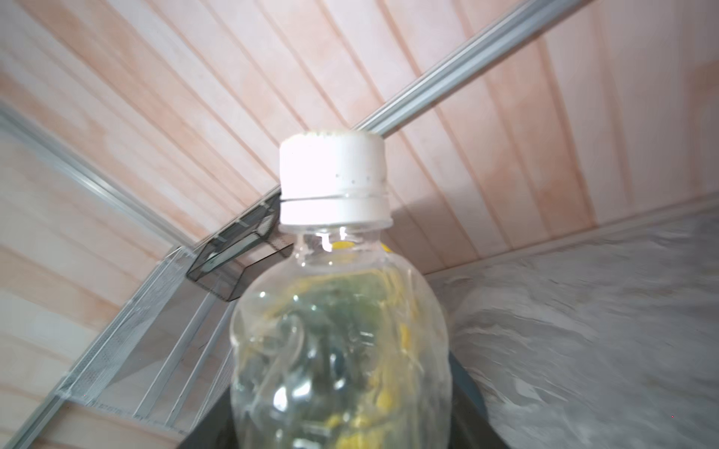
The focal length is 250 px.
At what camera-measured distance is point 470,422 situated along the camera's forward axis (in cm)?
6.0

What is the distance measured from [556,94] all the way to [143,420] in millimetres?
969

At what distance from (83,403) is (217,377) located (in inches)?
10.68

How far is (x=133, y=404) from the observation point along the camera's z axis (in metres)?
0.582

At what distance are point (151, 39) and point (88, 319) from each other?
589 millimetres

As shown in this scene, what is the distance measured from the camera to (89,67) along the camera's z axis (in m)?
0.484

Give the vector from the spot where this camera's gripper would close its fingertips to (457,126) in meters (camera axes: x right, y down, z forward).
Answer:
(0.191, -0.195, 0.318)

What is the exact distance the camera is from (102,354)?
21.14 inches

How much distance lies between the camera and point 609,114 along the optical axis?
0.355 m

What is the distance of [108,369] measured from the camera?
0.528 metres

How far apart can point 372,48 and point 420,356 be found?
0.404m

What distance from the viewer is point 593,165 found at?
15.87 inches

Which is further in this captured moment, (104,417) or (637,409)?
(104,417)

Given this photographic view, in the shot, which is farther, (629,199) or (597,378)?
(629,199)

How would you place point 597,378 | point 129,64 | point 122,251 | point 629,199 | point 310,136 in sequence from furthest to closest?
point 122,251 > point 129,64 > point 629,199 > point 597,378 > point 310,136

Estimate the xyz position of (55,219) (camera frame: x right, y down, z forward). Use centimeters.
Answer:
(-67.4, -0.3, 59.0)

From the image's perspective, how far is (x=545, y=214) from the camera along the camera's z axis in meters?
0.474

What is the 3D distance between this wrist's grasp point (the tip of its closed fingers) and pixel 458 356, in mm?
465

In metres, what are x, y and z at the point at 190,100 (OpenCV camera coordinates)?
(-0.292, -0.218, 0.487)

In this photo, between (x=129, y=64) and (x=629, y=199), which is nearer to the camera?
(x=629, y=199)

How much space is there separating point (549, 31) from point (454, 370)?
1.394ft

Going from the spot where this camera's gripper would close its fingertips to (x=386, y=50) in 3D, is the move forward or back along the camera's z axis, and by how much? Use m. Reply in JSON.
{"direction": "forward", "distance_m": 0.270}

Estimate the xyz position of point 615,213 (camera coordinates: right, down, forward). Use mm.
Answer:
(481, -12, 439)

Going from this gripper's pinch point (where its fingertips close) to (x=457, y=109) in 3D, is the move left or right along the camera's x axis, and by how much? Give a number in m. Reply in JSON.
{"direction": "right", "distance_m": 0.184}

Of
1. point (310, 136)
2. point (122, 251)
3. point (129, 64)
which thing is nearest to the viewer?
point (310, 136)

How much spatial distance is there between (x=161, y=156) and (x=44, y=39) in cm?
25.4

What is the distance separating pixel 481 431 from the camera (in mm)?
58
